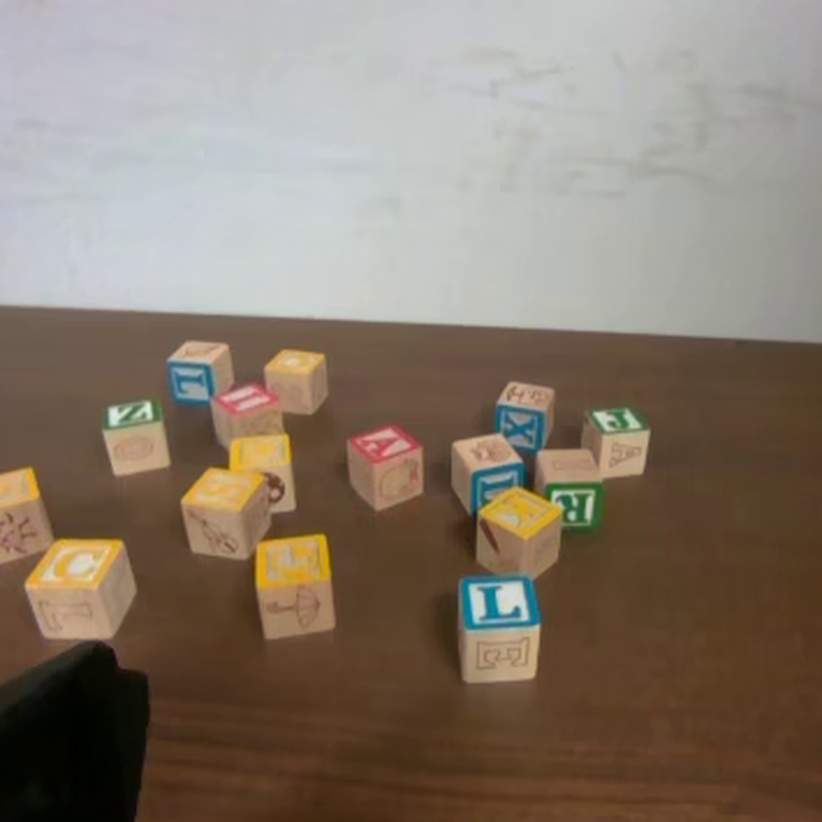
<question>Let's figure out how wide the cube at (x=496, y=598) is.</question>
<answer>about 3.2 centimeters</answer>
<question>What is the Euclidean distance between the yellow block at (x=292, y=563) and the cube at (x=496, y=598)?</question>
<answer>about 9.0 centimeters</answer>
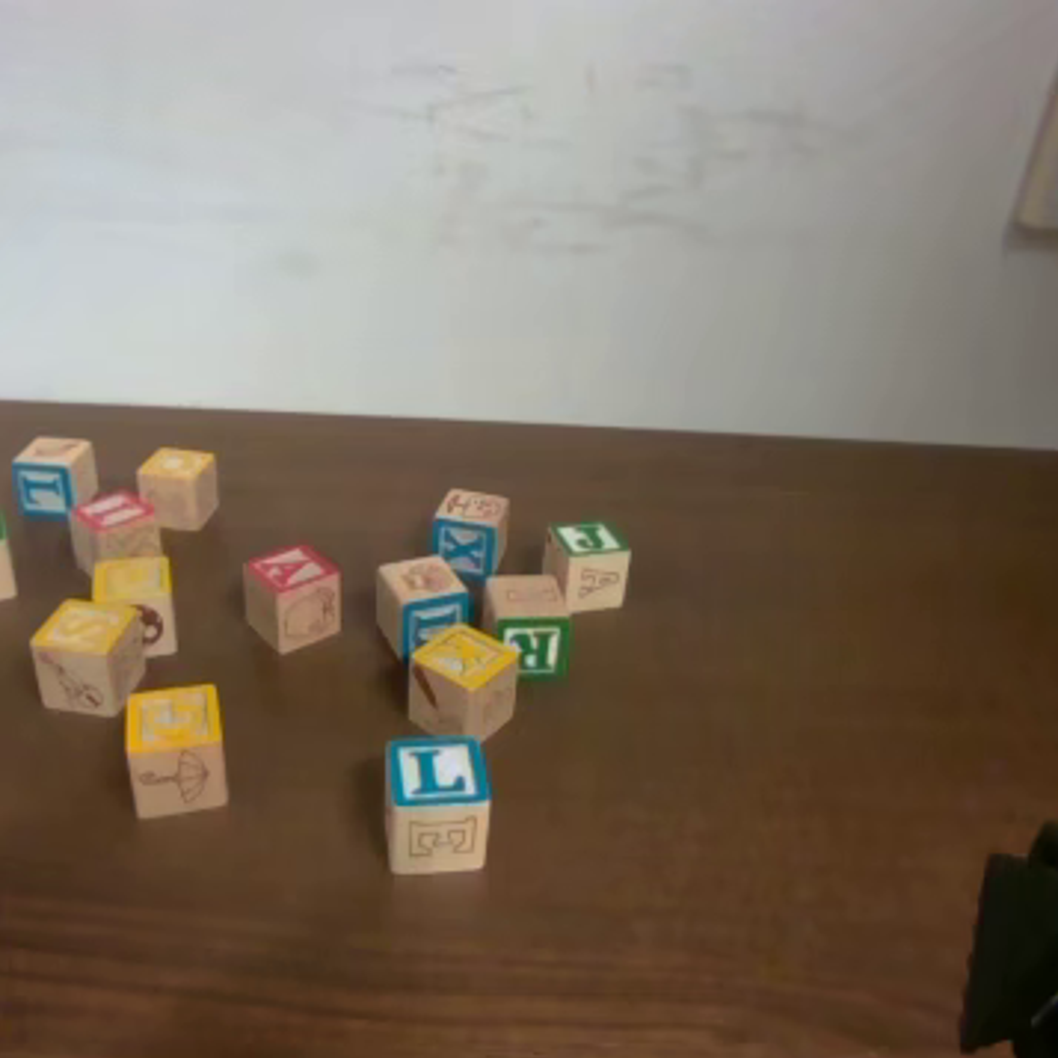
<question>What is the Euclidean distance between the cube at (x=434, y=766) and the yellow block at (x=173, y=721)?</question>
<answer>about 9.0 centimeters</answer>
